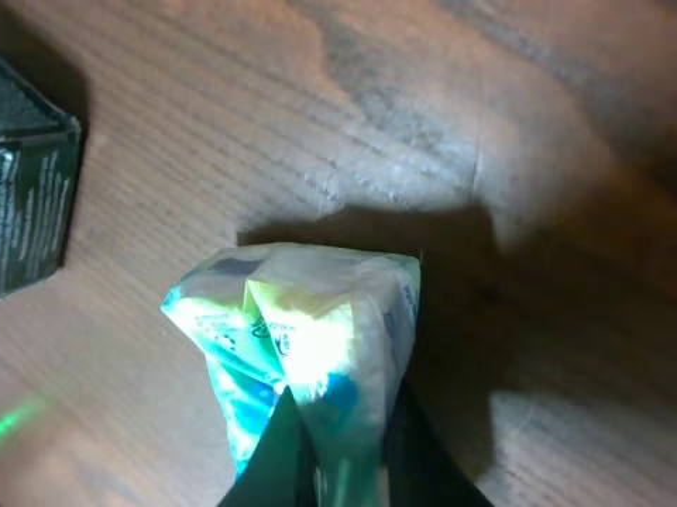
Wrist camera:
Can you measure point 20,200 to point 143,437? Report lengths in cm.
About 10.2 centimetres apart.
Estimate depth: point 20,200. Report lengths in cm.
11.9 centimetres, roughly.
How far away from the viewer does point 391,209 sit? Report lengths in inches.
Depth: 3.5 inches.
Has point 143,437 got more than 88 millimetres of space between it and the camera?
Yes
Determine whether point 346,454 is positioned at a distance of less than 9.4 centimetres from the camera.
Yes
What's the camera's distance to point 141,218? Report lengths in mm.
The depth is 126 millimetres.
